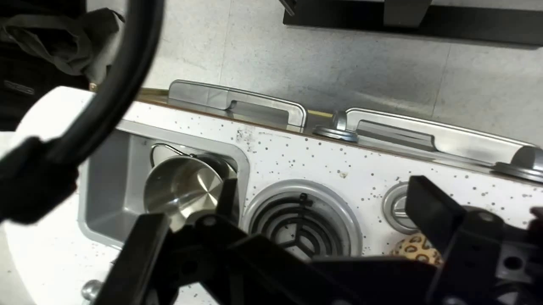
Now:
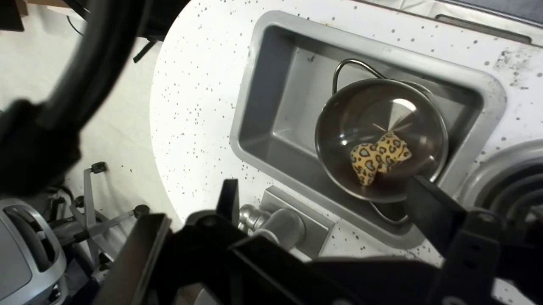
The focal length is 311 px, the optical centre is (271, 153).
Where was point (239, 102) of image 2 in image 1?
[82, 188]
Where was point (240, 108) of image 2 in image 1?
[83, 192]
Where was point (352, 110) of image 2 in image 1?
[174, 180]
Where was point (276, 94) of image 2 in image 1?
[121, 175]
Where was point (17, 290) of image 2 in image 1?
out of view
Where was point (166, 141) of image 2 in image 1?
[21, 235]
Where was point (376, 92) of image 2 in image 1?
[185, 164]
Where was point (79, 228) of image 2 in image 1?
out of view
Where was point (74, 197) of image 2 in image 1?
out of view
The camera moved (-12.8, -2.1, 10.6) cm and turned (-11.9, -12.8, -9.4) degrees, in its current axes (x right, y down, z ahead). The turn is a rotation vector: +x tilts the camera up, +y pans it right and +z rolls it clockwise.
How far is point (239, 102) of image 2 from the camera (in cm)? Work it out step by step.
Same point in image 1: (82, 188)
Lens distortion: small
Without the rotation = (82, 188) rotated by (11.9, 12.8, 9.4) degrees = (168, 100)
Disparity in x = 168 - 239 = -71 px
Pixels from centre = 168 - 271 = -103 px
Depth = (focal length · move right - pixels from centre · move ahead) / disparity = (311 · (-12.8) - (-103) · 10.6) / (-71) = (-3980.8 - (-1091.8)) / (-71) = -2889 / (-71) = 40.7 cm
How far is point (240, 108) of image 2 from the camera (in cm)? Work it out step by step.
Same point in image 1: (83, 192)
Lens distortion: small
Without the rotation = (83, 192) rotated by (11.9, 12.8, 9.4) degrees = (169, 104)
Disparity in x = 169 - 240 = -71 px
Pixels from centre = 169 - 271 = -102 px
Depth = (focal length · move right - pixels from centre · move ahead) / disparity = (311 · (-12.8) - (-102) · 10.6) / (-71) = (-3980.8 - (-1081.2)) / (-71) = -2899.6 / (-71) = 40.8 cm
